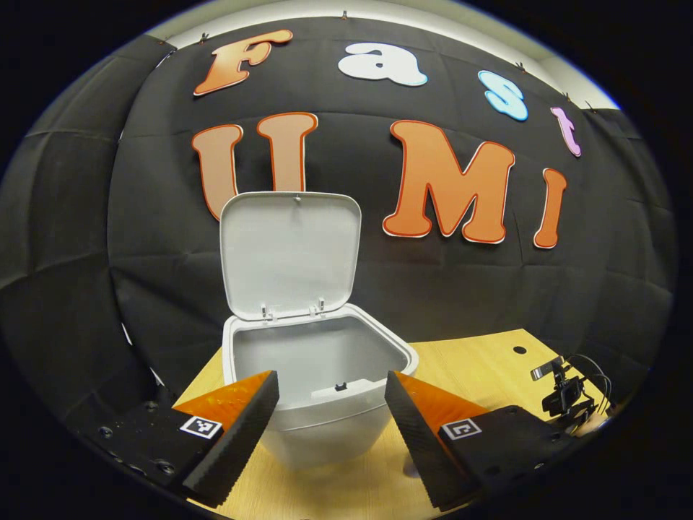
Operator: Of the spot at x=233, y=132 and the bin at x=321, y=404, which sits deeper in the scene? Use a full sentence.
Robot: Between the spot at x=233, y=132 and the bin at x=321, y=404, the greater distance from the camera belongs to the spot at x=233, y=132.
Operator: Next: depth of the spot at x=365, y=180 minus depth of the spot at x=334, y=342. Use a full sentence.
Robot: Compared with the spot at x=334, y=342, the spot at x=365, y=180 is farther from the lens by 6.4 centimetres.
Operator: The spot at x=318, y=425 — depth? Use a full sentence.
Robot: Along the camera's viewing axis, the spot at x=318, y=425 is 17.8 centimetres out.
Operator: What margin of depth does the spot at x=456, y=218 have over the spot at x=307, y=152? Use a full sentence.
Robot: Compared with the spot at x=307, y=152, the spot at x=456, y=218 is farther from the lens by 7.6 centimetres.
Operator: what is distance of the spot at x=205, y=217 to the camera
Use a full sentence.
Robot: The distance from the camera to the spot at x=205, y=217 is 49.7 centimetres.
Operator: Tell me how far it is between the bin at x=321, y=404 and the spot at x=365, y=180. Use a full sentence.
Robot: Taking depth into account, the bin at x=321, y=404 and the spot at x=365, y=180 are 47.3 centimetres apart.
